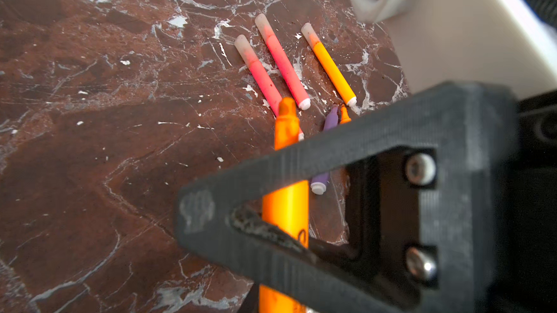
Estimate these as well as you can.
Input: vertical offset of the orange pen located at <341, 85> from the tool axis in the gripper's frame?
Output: Up: 49mm
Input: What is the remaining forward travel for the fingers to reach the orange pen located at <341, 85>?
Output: ~245mm
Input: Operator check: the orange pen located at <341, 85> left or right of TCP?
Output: Right
